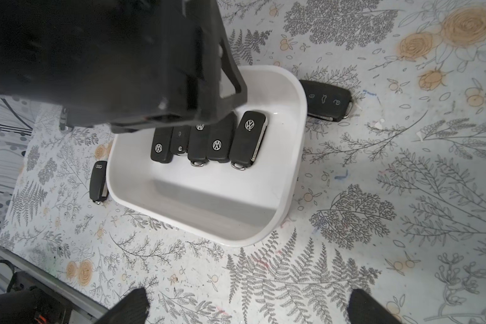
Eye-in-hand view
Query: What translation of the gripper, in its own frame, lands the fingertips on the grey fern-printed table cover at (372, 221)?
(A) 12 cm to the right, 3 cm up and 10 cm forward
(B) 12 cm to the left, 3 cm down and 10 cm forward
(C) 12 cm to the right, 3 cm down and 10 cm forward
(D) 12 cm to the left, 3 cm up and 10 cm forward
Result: (C)
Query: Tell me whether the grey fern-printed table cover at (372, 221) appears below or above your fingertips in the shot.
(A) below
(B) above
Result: (B)
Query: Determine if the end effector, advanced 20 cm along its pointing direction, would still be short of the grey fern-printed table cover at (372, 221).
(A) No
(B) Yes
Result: (A)
